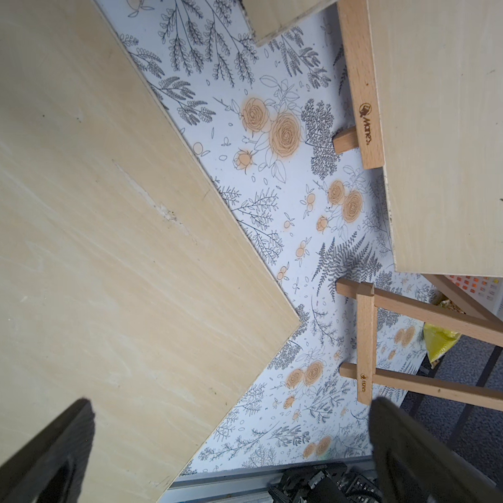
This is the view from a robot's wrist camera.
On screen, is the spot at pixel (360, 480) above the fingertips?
No.
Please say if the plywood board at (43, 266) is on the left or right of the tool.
To center on the plywood board at (43, 266), the arm must translate left.
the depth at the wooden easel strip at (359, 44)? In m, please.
Along the camera's viewing axis, the wooden easel strip at (359, 44) is 0.235 meters out.
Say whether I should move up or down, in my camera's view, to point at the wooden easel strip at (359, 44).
For the jaws to point directly at the wooden easel strip at (359, 44), the camera frame direction is up.
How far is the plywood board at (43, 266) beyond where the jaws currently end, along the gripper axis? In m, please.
The approach-axis offset between the TCP and the plywood board at (43, 266) is 0.115 meters.
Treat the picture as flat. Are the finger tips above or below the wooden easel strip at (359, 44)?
In the picture, the finger tips are below the wooden easel strip at (359, 44).
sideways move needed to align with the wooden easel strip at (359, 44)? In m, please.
Measured left/right from the fingertips, the wooden easel strip at (359, 44) sits 0.109 meters right.
